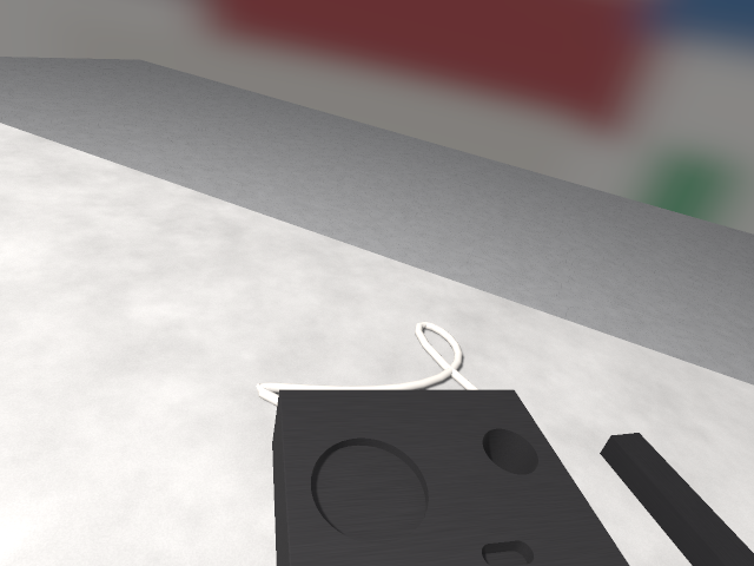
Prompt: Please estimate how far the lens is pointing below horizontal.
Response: 28°

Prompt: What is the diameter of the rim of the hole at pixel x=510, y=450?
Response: 0.028 m

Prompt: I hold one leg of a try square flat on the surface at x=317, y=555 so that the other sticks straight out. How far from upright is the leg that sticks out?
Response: 0°

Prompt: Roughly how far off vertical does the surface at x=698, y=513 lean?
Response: 90°

